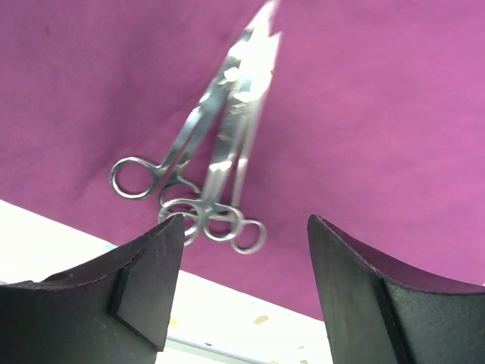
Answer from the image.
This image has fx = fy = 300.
remaining end effector advance to the scissors at (201,119): 5.3 centimetres
the cloth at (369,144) axial distance ahead of gripper: 6.2 centimetres
lateral move to align with the cloth: right by 7.9 centimetres
